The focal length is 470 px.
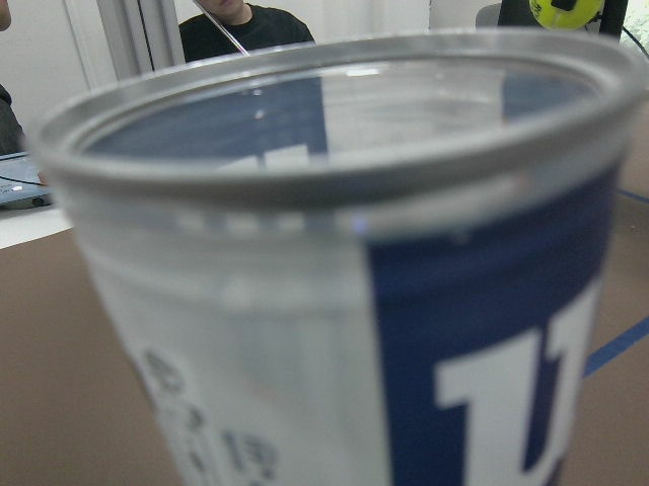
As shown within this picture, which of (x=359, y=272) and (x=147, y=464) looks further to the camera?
(x=147, y=464)

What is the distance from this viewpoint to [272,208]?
5.86 inches

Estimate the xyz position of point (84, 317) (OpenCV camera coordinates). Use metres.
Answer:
(-0.185, 0.056, 0.362)

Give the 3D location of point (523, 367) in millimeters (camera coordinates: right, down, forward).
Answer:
(77, 47, 181)

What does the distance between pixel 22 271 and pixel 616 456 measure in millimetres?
467

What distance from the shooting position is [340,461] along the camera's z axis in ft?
0.451

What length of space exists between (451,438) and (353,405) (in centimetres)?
4.0

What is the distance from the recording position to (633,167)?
1.800ft

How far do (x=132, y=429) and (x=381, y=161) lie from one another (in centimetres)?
21.6

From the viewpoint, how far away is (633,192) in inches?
19.45

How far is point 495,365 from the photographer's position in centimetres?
16.7

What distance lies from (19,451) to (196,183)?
22.0 centimetres

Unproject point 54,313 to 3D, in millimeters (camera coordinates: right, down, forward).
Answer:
(-212, 54, 368)

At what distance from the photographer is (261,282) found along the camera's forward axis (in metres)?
0.135

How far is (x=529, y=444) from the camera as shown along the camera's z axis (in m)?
0.176

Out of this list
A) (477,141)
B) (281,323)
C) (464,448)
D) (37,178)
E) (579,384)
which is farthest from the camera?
(37,178)

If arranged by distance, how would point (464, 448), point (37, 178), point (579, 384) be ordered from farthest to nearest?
1. point (37, 178)
2. point (579, 384)
3. point (464, 448)

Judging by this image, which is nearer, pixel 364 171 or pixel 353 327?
pixel 353 327

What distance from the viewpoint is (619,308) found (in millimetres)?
340

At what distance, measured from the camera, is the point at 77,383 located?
1.000ft

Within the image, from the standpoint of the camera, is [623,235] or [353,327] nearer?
[353,327]

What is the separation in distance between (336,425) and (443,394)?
0.039 meters

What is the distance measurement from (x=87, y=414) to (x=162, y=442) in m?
0.057
